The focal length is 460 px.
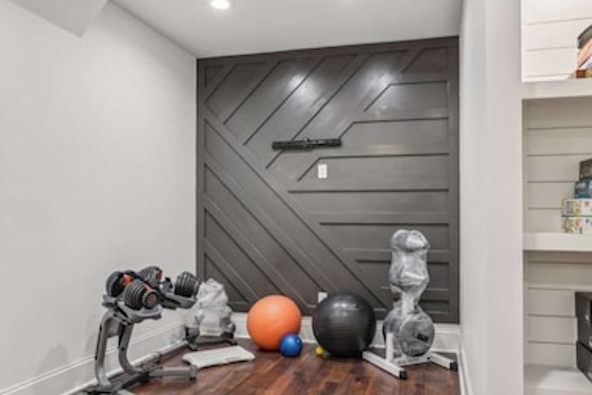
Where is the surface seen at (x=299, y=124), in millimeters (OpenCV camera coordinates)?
(43, -700, 4493)

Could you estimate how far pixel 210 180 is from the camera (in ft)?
15.5

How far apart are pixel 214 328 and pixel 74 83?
2.36 meters

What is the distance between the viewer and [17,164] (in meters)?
2.75

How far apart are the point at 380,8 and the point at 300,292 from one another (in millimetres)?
2577

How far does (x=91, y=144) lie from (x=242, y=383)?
6.54 ft

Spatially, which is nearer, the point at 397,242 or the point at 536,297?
the point at 536,297

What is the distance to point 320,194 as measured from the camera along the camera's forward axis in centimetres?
441

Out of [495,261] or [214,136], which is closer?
[495,261]

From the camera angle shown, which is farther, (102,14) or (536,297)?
(102,14)

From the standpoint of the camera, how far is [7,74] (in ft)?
8.91

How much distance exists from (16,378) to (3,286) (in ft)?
1.78

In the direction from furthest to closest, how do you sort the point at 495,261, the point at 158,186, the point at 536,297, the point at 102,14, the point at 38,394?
1. the point at 158,186
2. the point at 102,14
3. the point at 38,394
4. the point at 536,297
5. the point at 495,261

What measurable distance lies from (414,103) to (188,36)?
6.96ft

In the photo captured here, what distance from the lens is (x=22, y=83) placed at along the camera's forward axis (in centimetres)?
281

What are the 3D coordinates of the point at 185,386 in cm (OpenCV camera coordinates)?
(-76, 131, 318)

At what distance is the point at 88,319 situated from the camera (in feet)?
10.7

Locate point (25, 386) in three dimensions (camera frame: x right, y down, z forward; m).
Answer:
(-1.57, 1.11, 2.72)

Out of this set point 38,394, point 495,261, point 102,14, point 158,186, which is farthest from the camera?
point 158,186

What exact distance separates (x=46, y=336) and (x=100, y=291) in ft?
1.76

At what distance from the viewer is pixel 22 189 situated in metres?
2.78

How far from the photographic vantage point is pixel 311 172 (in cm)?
445

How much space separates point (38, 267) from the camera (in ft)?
9.41
